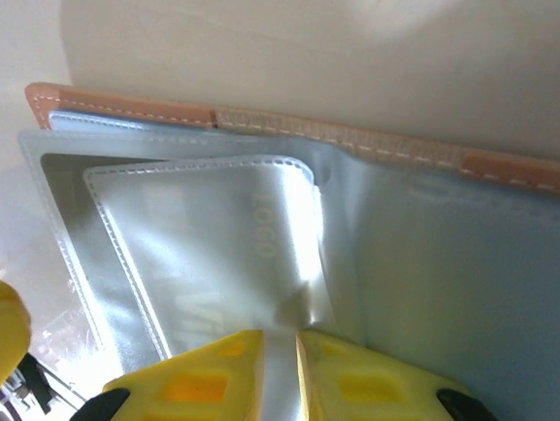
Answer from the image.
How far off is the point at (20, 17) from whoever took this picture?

Around 9.3 centimetres.

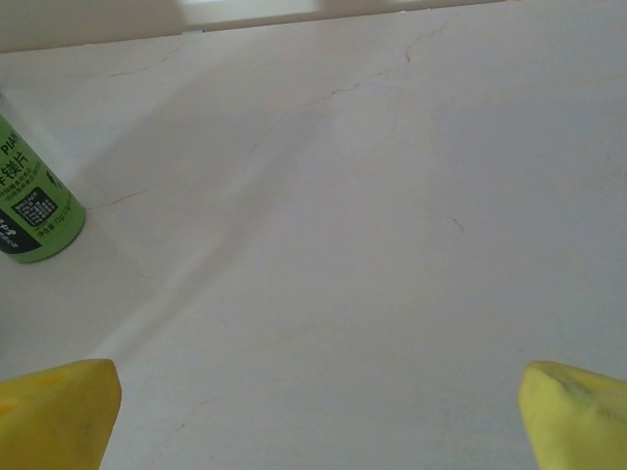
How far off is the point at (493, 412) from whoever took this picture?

Around 14.7 centimetres.

